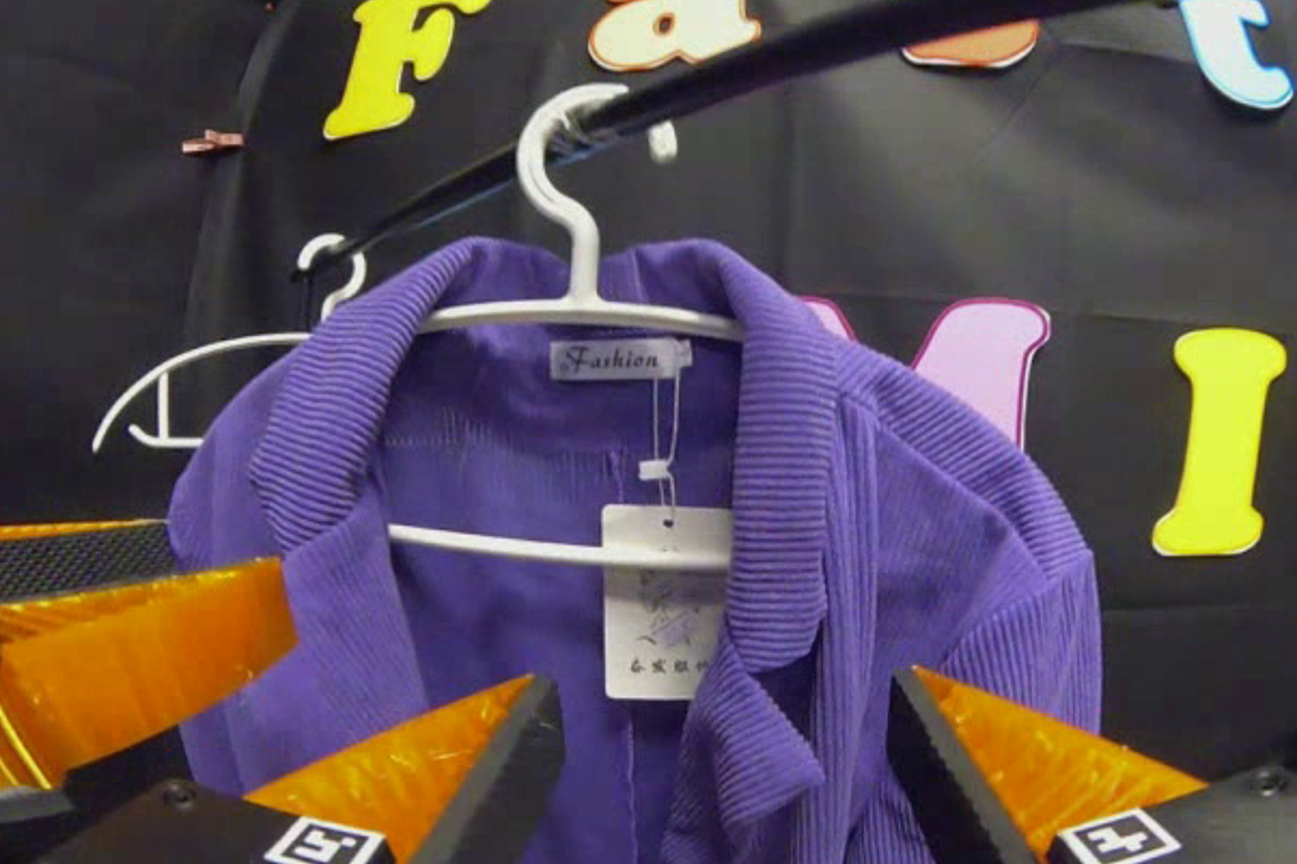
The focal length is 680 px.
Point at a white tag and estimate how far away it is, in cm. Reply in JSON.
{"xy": [587, 358], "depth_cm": 24.6}
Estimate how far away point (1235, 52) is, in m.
0.634
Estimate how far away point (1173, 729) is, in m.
0.563
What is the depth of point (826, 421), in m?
0.212
